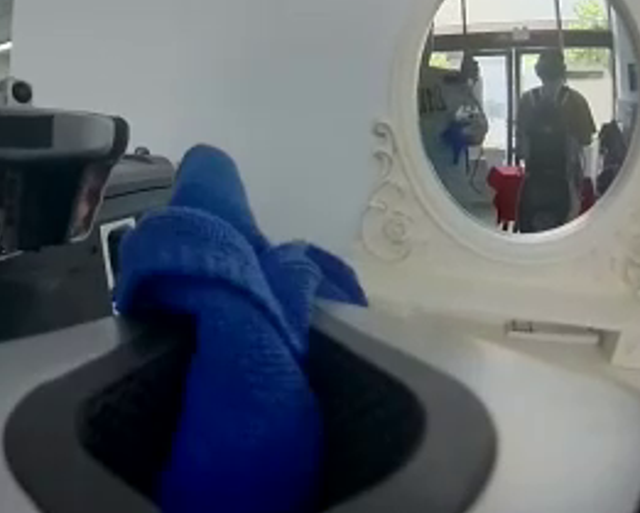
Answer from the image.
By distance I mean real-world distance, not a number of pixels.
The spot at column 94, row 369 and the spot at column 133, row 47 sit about 1263 millimeters from each other.
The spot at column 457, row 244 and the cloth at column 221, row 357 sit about 752 millimeters from each other.
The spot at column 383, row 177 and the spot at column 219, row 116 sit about 482 millimeters from each other.
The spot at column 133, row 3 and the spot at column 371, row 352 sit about 1329 millimeters from each other.
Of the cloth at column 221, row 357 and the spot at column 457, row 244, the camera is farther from the spot at column 457, row 244.
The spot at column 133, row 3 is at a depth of 923 millimeters.
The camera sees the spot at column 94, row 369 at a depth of 70 millimeters.
